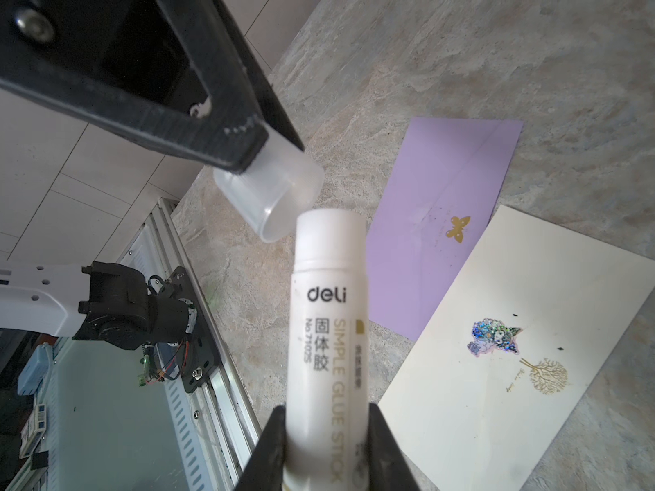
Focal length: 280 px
Q1. Which one is closer up, point x=158, y=414 or the glue stick at x=329, y=306?
A1. the glue stick at x=329, y=306

Q2. For the log: distance between the glue stick at x=329, y=306 and the cap at x=280, y=191? Measure in mm. Don't use digits.
A2. thirty-four millimetres

Q3. camera-to-point x=186, y=325 minus camera-to-point x=509, y=275? Measure in mm. Don't use digits.
A3. one hundred sixty-five millimetres

Q4. Between point x=260, y=333 and point x=222, y=413, what's the distance? Measure in mm. Don't use digits.
A4. one hundred eight millimetres

Q5. From the camera, how far is the cap at x=280, y=191? Measure in mm. Don't use digits.
A5. eighty millimetres

Q6. Point x=260, y=333 or point x=48, y=429, which one's closer?
A6. point x=260, y=333

Q7. Where along the depth axis is point x=55, y=420, counting from the camera? Measure in mm. Don't use digits.
A7. five hundred fifty-six millimetres

Q8. Estimate how far from the lens point x=222, y=413 is. Measure in mm. Don't use digits.
A8. three hundred forty-four millimetres

